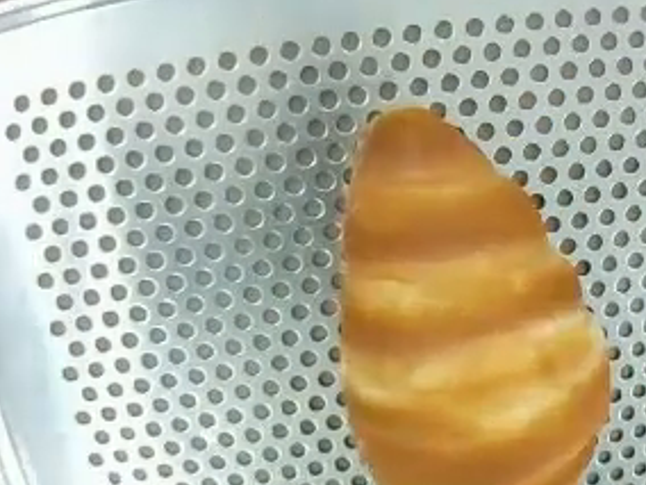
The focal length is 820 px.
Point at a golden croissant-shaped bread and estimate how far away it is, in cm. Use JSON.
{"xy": [474, 363], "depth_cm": 18.9}
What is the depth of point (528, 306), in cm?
19.2
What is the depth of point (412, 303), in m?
0.19
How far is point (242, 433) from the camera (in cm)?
23.5
